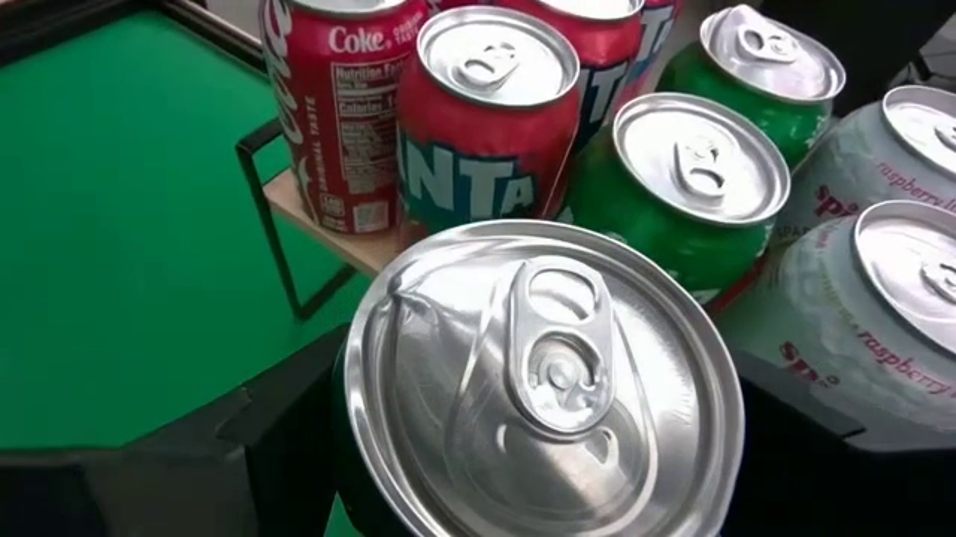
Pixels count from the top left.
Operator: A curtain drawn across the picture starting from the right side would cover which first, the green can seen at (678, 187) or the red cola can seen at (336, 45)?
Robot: the green can
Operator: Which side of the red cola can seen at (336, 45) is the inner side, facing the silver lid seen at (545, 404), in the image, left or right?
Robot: right
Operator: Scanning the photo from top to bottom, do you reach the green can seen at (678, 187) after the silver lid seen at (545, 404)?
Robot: no
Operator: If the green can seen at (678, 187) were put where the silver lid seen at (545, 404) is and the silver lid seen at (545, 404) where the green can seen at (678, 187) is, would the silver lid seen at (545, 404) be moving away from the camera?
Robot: yes
